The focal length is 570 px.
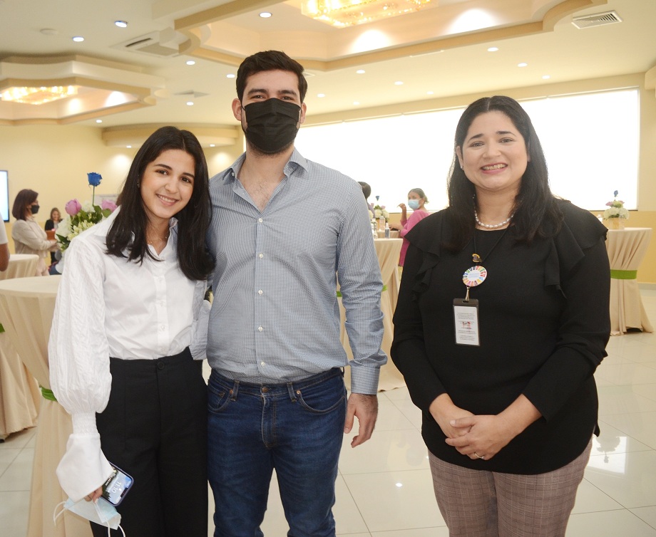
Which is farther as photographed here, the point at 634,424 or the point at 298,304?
the point at 634,424

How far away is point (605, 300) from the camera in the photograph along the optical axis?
1.43m

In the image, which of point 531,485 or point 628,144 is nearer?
point 531,485

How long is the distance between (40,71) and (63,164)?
6.11m

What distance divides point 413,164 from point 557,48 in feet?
15.9

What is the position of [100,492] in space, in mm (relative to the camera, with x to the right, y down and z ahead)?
(-585, 578, 1480)

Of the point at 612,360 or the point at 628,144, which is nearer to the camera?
the point at 612,360

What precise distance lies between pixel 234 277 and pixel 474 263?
0.69 meters

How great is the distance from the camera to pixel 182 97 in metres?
11.6

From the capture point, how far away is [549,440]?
4.77ft

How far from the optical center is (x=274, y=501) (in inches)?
115

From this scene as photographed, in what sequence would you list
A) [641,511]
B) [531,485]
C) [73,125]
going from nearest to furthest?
[531,485]
[641,511]
[73,125]

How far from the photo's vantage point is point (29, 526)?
7.43ft

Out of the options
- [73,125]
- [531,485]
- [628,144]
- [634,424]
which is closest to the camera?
[531,485]

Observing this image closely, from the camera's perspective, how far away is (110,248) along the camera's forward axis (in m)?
1.52

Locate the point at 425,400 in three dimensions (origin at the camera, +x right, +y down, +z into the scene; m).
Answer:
(0.26, 0.35, 1.52)

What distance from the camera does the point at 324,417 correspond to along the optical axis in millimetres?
1702

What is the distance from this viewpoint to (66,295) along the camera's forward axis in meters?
1.47

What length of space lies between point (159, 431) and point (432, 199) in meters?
11.8

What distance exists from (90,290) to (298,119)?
31.9 inches

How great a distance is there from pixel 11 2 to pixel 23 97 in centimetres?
550

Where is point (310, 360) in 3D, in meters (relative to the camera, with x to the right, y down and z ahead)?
(-0.05, 0.27, 1.67)

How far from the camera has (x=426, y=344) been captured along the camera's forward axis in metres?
1.60
